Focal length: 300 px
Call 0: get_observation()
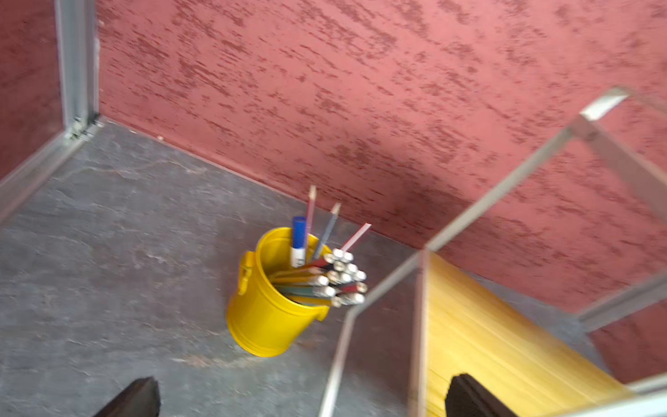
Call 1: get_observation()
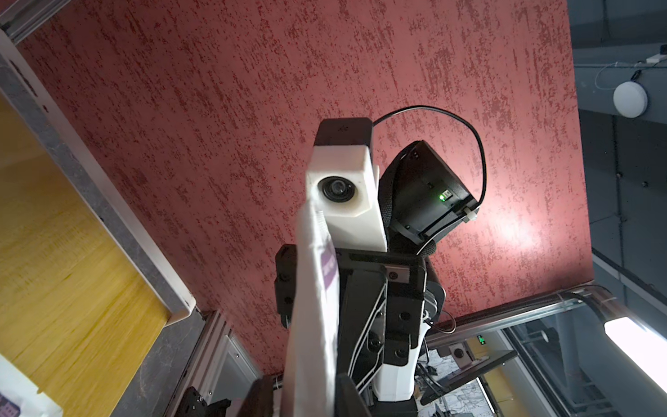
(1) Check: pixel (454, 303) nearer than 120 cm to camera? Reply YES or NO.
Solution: YES
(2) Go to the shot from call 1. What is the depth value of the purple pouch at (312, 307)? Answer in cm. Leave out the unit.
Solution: 9.6
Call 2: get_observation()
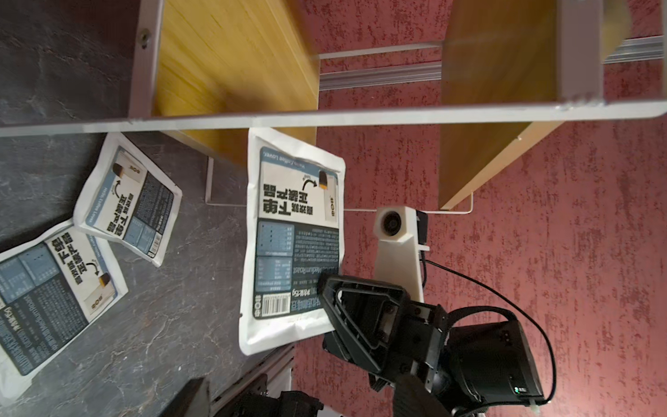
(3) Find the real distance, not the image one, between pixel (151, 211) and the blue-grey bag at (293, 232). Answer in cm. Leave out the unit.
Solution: 21.1
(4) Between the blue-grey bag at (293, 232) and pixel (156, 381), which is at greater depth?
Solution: pixel (156, 381)
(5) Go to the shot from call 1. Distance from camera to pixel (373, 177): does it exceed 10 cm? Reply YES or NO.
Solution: YES
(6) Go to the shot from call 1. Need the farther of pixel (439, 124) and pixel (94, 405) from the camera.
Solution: pixel (439, 124)
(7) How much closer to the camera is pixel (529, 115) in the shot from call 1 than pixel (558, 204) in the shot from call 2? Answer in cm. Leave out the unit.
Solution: 15.2
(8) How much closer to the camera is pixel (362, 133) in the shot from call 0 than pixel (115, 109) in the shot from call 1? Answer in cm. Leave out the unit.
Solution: 9.8
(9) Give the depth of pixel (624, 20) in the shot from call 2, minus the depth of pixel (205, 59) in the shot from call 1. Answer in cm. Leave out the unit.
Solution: -46.3
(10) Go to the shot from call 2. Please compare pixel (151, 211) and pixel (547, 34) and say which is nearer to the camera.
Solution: pixel (547, 34)
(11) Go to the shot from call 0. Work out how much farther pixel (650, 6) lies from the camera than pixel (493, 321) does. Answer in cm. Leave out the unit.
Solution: 9.0
